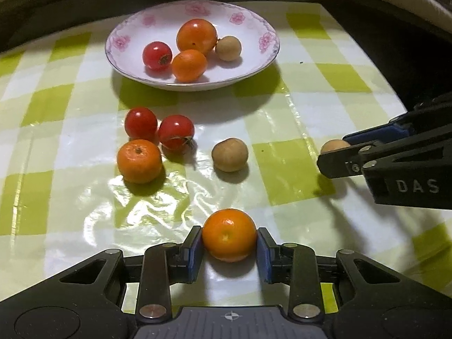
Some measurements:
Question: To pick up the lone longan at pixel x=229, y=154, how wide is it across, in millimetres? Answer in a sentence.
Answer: The lone longan at pixel x=229, y=154 is approximately 28 millimetres in width.

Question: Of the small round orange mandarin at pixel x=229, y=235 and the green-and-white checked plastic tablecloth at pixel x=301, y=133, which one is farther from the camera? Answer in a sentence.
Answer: Given the green-and-white checked plastic tablecloth at pixel x=301, y=133 and the small round orange mandarin at pixel x=229, y=235, the farther one from the lens is the green-and-white checked plastic tablecloth.

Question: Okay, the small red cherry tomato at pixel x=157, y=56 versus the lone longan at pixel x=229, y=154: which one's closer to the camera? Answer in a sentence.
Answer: Depth-wise, of the small red cherry tomato at pixel x=157, y=56 and the lone longan at pixel x=229, y=154, the nearer is the lone longan.

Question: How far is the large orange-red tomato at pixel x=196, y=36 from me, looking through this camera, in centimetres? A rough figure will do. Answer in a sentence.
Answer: The z-distance from the camera to the large orange-red tomato at pixel x=196, y=36 is 23 centimetres.

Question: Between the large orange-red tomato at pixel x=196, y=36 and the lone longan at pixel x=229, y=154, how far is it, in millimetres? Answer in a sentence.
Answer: The estimated distance from the large orange-red tomato at pixel x=196, y=36 to the lone longan at pixel x=229, y=154 is 137 millimetres.

